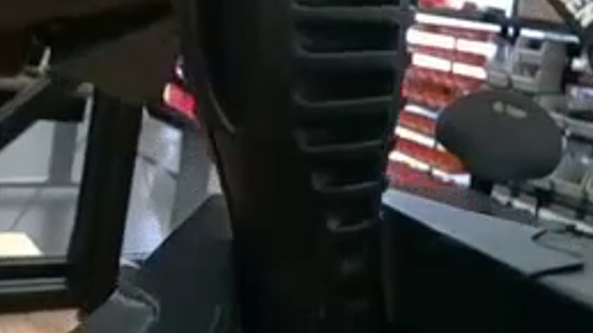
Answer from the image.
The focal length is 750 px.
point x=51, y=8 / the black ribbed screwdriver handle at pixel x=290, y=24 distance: 7.0 centimeters
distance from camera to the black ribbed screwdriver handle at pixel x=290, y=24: 6.8 centimeters
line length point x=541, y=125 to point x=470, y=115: 22.7 centimeters
